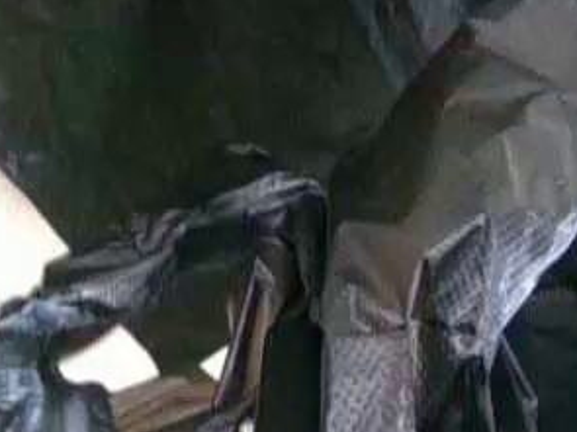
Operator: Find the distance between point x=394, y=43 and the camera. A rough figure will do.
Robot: 335 millimeters
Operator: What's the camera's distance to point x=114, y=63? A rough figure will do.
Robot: 334 millimeters
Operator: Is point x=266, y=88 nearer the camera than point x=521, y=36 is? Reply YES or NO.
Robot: NO
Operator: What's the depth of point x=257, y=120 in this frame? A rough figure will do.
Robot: 345 millimeters
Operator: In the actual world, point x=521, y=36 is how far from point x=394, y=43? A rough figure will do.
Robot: 208 millimeters
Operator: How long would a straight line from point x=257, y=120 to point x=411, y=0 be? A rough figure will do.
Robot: 91 millimeters
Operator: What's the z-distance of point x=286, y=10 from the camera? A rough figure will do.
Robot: 323 millimeters
